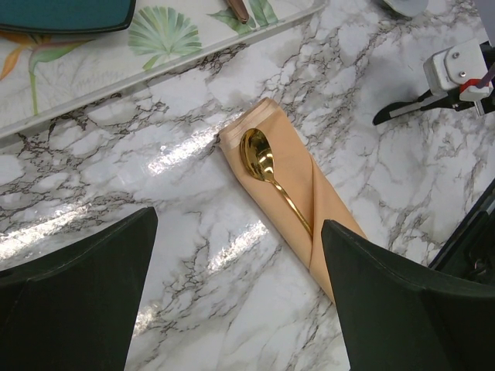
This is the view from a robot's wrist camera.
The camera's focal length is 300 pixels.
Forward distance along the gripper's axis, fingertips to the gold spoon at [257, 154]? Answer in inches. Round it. About 5 inches.
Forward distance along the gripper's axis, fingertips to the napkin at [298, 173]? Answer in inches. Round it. About 6 inches.
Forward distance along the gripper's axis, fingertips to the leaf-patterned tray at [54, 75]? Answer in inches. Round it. About 6 inches.
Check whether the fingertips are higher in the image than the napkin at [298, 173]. No.
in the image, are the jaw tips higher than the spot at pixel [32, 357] Yes.
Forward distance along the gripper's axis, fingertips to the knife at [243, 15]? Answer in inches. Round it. About 10 inches.
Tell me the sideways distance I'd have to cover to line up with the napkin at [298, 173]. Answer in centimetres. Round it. Right 6 centimetres.
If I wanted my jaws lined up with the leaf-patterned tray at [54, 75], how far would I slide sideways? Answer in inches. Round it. Left 6 inches.
